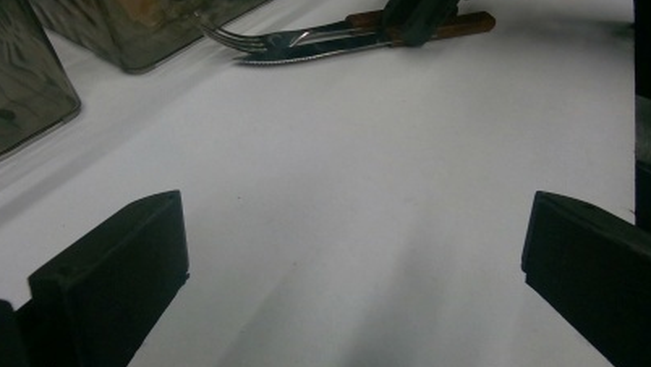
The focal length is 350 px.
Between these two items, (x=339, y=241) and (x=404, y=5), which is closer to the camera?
(x=339, y=241)

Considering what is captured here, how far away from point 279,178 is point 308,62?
0.318 ft

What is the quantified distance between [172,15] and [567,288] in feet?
0.714

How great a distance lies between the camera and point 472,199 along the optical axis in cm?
17.1

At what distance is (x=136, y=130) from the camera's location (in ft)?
0.566

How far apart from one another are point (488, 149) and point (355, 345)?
130 millimetres

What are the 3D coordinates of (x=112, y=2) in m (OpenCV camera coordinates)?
(-0.104, -0.088, 0.166)

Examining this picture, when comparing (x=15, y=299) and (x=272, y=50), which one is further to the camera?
(x=272, y=50)

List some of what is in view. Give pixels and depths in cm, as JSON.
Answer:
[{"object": "knife", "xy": [303, 59], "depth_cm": 22.2}]

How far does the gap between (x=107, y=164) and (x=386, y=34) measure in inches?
7.54

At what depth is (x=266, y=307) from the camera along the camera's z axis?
0.420 ft

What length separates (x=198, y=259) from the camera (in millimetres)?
136

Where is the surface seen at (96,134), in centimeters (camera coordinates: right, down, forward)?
(-11.2, -2.4, 16.8)

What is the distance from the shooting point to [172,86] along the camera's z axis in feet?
0.638

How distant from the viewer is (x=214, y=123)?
181mm

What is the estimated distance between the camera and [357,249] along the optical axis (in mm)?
147

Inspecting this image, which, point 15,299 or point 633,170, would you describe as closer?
point 15,299

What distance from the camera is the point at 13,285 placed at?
121mm
